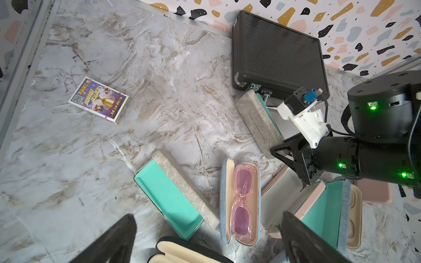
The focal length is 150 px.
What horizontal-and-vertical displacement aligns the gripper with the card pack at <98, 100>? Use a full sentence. Relative to where the gripper currently aims, the card pack at <98, 100> lies 8.6 inches left and 0.6 inches up.
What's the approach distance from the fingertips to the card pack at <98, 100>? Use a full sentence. The axial distance from the jaws to the card pack at <98, 100> is 9.1 inches.
